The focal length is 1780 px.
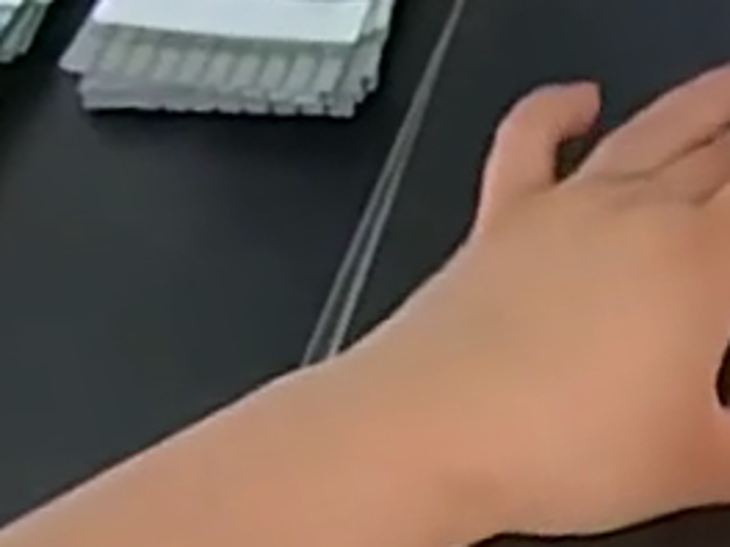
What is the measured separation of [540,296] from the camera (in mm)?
363

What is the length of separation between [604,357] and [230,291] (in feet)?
0.57

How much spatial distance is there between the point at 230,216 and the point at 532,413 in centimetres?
17.8

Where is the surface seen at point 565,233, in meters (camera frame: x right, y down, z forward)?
(0.042, -0.008, 0.370)

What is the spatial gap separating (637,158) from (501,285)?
0.06 m

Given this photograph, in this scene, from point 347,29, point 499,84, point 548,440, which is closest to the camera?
point 548,440

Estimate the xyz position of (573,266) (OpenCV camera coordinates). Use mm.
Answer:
(43, -1, 367)

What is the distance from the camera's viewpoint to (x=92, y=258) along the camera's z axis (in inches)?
19.68

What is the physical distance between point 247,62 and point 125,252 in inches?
2.54

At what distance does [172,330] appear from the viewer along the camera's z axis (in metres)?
0.51

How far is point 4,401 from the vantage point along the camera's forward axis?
48.4cm

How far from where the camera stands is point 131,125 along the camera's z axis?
19.92 inches

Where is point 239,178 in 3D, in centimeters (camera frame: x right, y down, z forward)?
(-3.5, -2.7, 51.5)

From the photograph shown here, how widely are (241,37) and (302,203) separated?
0.06 metres

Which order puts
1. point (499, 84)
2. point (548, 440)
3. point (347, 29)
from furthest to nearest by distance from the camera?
point (499, 84)
point (347, 29)
point (548, 440)

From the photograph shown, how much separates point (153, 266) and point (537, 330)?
0.571 feet

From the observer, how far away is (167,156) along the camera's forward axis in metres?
0.51

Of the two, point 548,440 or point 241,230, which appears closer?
point 548,440

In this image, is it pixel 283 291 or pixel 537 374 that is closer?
pixel 537 374

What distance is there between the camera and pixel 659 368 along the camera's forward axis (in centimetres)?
36.6

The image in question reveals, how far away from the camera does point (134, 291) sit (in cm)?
50.5

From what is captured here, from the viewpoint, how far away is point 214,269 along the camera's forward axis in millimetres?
512
